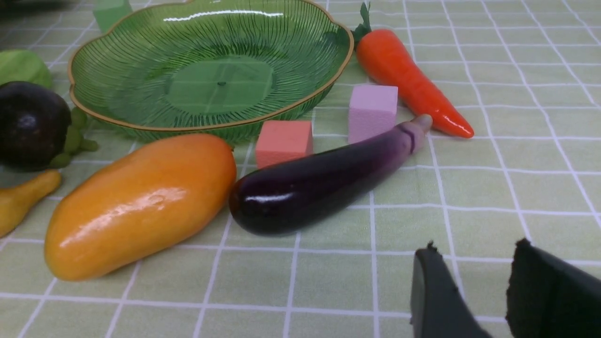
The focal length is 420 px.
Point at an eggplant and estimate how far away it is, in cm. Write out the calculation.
Location: (291, 194)
Edge pixels: (326, 151), (345, 207)
Size in the image = √((345 - 326)² + (207 - 151)²) = 59 px
True size ≈ 3.8 cm
Distance = focal length × true size / size in the image = 420 × 3.8 / 59 = 27.1 cm
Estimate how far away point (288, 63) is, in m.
0.427
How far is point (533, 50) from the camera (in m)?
0.419
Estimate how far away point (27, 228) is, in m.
0.288
